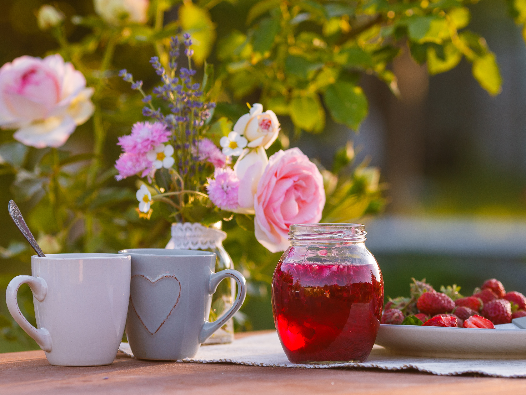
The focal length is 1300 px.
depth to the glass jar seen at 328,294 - 108 centimetres
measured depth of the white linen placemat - 107 centimetres
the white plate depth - 111 centimetres
